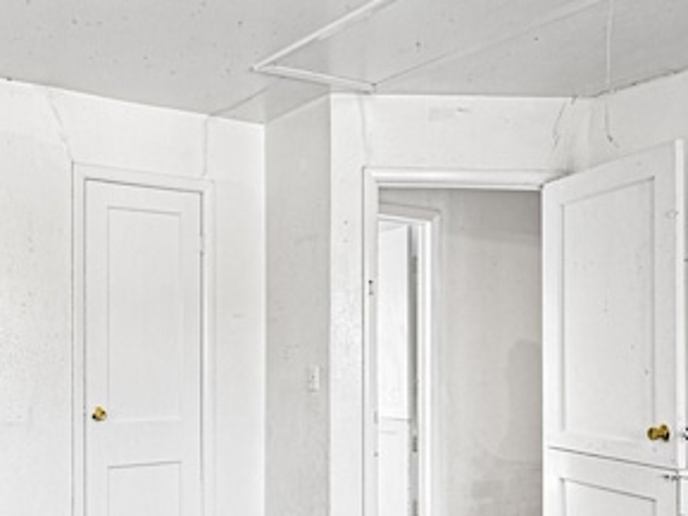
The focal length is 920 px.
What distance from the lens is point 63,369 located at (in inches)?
163

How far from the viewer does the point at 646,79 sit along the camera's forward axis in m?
4.36

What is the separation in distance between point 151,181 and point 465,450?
105 inches

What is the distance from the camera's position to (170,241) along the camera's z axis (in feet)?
15.1

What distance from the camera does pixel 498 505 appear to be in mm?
5917

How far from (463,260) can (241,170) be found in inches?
69.3

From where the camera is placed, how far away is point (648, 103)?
14.4ft

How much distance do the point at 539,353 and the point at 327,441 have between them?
2.37m

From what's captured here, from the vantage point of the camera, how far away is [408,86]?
173 inches

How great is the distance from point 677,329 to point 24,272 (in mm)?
2742

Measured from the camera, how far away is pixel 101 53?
381 centimetres

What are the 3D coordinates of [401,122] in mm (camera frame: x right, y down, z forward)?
(258, -636, 4503)

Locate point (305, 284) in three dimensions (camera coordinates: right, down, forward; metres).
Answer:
(-0.20, 0.13, 4.59)

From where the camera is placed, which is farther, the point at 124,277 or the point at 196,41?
the point at 124,277

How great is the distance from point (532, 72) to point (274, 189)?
4.61 feet

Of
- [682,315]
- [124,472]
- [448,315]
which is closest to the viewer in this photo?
[682,315]

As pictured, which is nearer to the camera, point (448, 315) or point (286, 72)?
point (286, 72)

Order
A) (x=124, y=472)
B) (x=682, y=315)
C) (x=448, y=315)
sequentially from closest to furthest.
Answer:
(x=682, y=315) → (x=124, y=472) → (x=448, y=315)

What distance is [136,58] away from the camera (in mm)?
3884

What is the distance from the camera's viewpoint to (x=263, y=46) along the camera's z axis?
3802mm

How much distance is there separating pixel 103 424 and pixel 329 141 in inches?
68.6

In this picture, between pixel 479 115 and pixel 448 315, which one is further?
pixel 448 315

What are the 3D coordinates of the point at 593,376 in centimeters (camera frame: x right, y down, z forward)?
(106, 52, 404)
